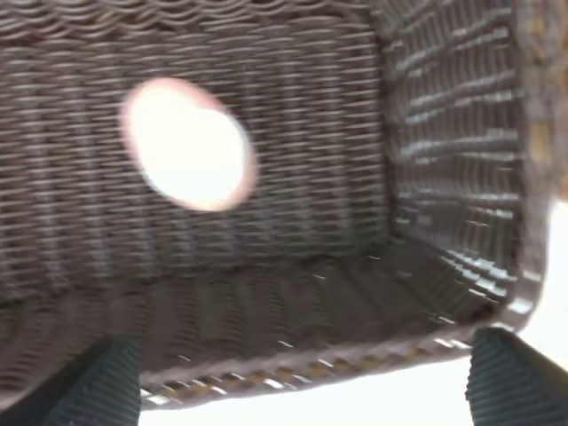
**Question:** Checking: how far is the spot at pixel (251, 36) from my camera right now?
**Answer:** 10.7 in, roughly.

**Question:** Estimate the distance that separates the spot at pixel (67, 311) and the spot at pixel (251, 36).
**Answer:** My estimate is 6.3 in.

**Question:** Distance of the spot at pixel (424, 31) relative to the spot at pixel (299, 382)?
**Answer:** approx 6.5 in

**Question:** From the camera, how far is the spot at pixel (424, 31)?
**Answer:** Roughly 9.8 in.

**Question:** Work out how far the spot at pixel (67, 311) is from the camera's viewpoint.
**Answer:** Depth: 10.0 in.

